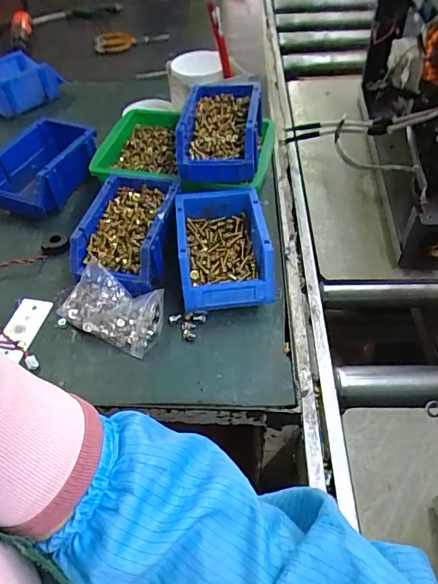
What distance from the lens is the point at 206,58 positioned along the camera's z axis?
2.357 feet

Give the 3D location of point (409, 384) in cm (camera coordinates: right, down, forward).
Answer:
(22.2, 10.8, 52.1)

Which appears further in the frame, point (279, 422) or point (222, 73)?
point (222, 73)

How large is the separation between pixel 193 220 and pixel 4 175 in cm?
30.9

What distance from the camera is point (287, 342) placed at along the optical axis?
1.685 ft

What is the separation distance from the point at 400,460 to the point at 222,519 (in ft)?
0.869

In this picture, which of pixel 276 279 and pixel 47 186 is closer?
pixel 276 279

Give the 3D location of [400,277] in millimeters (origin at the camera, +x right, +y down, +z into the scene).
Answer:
(249, -19, 609)

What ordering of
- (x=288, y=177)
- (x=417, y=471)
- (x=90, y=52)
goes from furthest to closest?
(x=90, y=52) → (x=288, y=177) → (x=417, y=471)

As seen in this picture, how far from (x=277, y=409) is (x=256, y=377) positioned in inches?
1.65

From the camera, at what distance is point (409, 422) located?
1.544 ft

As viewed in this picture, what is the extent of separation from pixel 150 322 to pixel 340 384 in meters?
0.233

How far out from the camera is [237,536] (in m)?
0.251

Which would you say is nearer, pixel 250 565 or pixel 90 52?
pixel 250 565

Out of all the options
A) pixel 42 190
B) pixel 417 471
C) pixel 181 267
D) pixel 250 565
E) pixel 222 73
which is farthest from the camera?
pixel 222 73

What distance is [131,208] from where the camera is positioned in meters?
0.595

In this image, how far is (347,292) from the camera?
61.9 cm

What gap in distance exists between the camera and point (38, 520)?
8.83 inches

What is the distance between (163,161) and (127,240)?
0.170 meters

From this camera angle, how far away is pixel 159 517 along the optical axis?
246 mm

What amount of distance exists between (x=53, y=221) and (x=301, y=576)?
0.563m

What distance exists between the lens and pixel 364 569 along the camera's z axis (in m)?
0.233

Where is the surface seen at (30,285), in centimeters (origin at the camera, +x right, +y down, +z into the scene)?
(-24.8, -0.8, 58.6)
